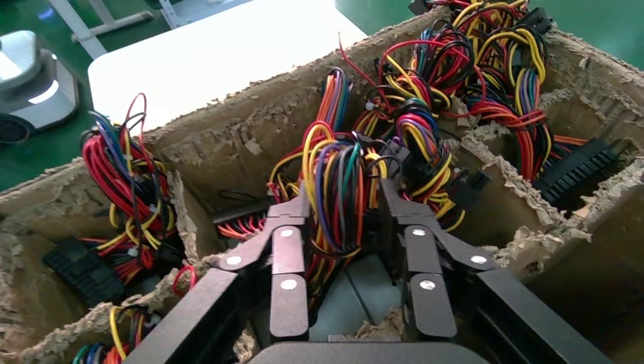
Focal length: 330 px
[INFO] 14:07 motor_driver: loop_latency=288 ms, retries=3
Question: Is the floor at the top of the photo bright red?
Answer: No, the floor is green.

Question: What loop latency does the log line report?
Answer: 288 ms

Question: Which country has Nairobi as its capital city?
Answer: Nairobi is the capital of Kenya.

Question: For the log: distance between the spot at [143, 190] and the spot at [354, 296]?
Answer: 6.8 inches

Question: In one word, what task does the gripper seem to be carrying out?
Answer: Picking

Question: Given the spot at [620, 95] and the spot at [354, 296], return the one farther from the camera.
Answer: the spot at [354, 296]

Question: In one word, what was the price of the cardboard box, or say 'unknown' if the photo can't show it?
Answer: Unknown

